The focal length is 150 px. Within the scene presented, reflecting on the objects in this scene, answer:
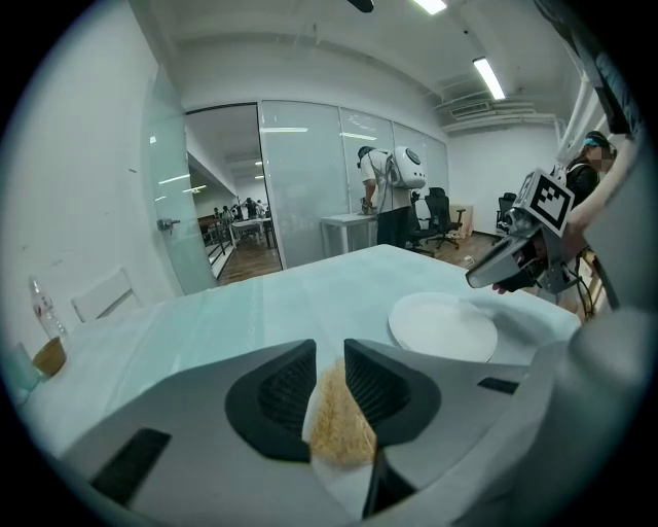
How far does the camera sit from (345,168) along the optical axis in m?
1.948

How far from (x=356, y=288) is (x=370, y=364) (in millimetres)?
240

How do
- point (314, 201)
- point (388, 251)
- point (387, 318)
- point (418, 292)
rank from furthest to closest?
point (314, 201) > point (388, 251) > point (418, 292) > point (387, 318)

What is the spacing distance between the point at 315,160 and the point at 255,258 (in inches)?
87.23

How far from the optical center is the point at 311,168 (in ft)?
5.768

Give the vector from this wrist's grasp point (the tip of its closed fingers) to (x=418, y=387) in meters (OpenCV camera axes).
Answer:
(0.032, 0.001, -0.061)

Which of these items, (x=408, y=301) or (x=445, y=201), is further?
(x=445, y=201)

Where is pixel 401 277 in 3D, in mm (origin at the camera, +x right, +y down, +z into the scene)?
(170, 38, 327)

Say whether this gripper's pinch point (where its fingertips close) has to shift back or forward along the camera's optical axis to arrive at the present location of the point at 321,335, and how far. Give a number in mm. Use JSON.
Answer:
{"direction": "forward", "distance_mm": 94}

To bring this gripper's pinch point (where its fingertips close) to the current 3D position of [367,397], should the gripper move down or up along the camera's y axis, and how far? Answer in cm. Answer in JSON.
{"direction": "down", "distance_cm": 2.7}

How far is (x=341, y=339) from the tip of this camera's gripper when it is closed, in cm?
10.1

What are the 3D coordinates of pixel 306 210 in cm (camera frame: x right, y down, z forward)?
(-24.1, -63.5, 189.7)

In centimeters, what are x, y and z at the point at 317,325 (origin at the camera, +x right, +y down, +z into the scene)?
(-1.3, 9.8, 22.2)

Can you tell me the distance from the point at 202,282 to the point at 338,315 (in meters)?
1.577

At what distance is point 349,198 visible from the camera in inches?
82.56

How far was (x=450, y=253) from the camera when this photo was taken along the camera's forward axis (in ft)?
7.207

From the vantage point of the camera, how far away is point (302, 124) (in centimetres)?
152.6

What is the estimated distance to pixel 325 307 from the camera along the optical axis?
0.262m

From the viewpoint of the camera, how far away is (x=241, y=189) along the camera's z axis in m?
3.587

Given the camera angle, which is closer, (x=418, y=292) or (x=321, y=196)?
(x=418, y=292)

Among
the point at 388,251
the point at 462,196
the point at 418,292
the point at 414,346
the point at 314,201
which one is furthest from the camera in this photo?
the point at 462,196

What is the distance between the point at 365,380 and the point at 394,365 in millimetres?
26

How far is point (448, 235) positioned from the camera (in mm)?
2661

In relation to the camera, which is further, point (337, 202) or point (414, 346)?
point (337, 202)

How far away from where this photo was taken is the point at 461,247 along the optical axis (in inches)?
93.39

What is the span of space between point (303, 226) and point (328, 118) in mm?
1507

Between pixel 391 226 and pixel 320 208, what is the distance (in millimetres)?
948
